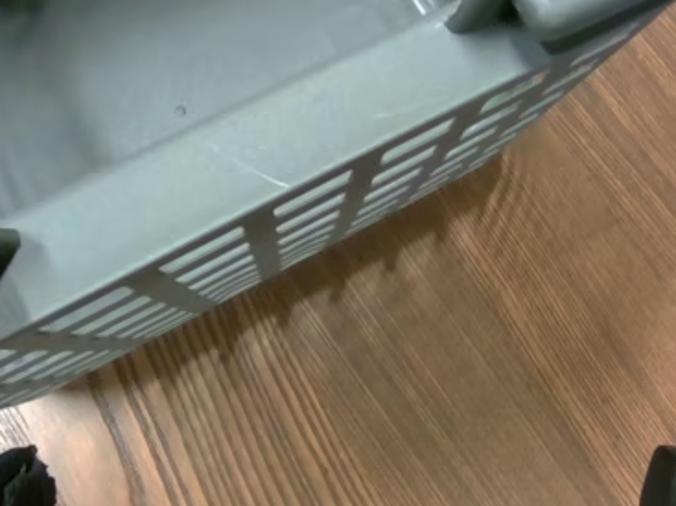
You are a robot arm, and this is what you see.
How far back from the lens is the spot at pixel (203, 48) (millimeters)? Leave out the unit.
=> 368
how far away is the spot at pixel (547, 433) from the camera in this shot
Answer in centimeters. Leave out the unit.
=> 35
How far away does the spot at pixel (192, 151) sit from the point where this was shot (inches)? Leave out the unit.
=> 4
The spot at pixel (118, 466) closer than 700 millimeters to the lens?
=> yes
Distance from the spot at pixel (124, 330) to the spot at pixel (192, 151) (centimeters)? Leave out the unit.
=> 16
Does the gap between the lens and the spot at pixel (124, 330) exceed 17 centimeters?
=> yes
